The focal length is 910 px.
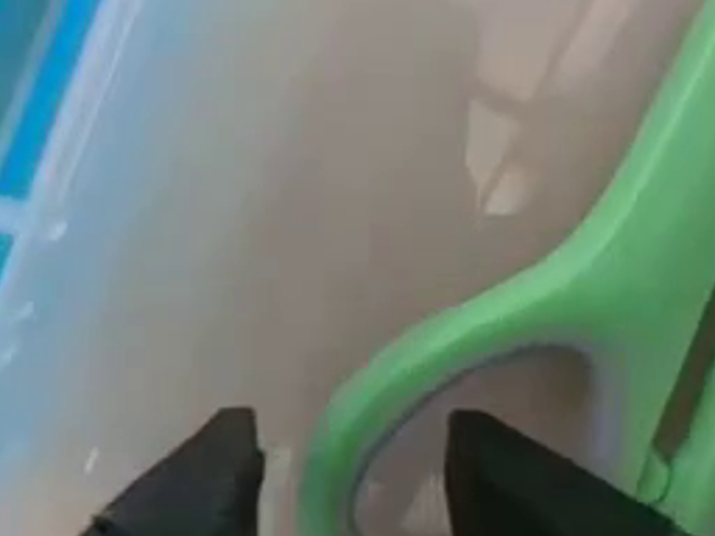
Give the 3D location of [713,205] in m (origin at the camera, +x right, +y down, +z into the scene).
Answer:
(0.039, -0.007, 0.103)

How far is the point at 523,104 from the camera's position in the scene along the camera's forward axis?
123 mm

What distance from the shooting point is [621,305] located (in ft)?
0.335

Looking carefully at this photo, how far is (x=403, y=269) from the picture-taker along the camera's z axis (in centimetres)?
12.7

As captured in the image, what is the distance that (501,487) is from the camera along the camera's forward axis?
84mm

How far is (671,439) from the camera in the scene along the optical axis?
0.112m

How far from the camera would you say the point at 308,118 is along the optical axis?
0.124 m

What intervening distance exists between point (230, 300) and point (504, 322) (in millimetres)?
43

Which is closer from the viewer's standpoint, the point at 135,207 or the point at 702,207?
the point at 702,207

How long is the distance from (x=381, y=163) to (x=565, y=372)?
0.037 metres

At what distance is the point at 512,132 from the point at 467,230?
14mm

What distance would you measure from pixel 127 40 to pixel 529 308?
0.212 feet

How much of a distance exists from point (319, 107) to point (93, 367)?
4.9 cm

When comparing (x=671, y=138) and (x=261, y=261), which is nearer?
(x=671, y=138)

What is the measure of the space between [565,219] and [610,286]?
1.00 inches

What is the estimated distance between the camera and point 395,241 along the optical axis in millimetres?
126

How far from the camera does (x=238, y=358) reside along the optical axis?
5.04 inches

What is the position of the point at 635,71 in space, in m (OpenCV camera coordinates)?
(0.036, -0.026, 0.123)

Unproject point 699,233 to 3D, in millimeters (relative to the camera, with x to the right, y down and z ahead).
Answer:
(38, -4, 103)

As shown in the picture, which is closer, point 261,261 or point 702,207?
point 702,207

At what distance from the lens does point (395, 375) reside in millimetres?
103
